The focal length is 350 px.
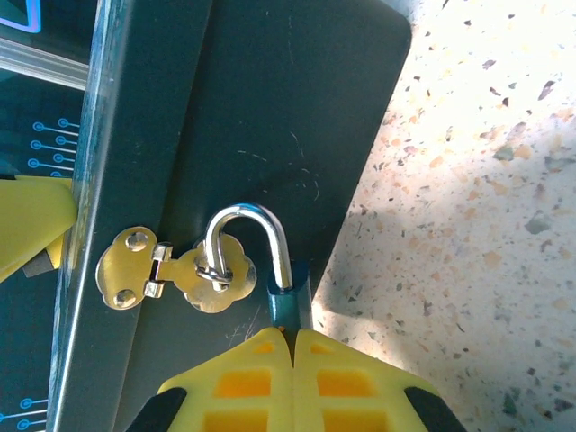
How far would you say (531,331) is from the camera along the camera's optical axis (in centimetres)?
6.9

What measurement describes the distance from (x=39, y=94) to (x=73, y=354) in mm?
792

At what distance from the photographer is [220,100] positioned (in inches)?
3.31

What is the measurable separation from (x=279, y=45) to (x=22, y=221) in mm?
100

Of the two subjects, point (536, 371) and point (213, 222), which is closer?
point (536, 371)

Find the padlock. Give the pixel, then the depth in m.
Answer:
(281, 270), 0.094 m

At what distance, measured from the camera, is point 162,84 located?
0.249 ft

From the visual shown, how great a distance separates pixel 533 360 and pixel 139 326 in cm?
9.3

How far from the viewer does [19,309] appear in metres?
0.65

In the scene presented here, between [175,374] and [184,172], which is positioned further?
[175,374]

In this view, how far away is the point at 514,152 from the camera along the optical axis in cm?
7.6

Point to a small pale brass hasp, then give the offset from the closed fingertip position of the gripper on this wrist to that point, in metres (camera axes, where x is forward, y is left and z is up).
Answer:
[171,270], offset (-0.001, 0.032, 0.021)

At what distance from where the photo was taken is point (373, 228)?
107 millimetres

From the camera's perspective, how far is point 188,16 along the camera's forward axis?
0.07m

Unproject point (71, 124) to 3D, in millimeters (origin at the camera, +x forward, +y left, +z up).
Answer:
(715, 446, 195)

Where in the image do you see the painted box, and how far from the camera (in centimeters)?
[270,108], 9.1 centimeters

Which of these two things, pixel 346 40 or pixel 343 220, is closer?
pixel 346 40

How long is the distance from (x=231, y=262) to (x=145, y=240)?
25mm

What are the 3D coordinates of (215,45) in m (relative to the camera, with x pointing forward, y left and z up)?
(0.079, 0.017, 0.039)

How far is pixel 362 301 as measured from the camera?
4.23 inches
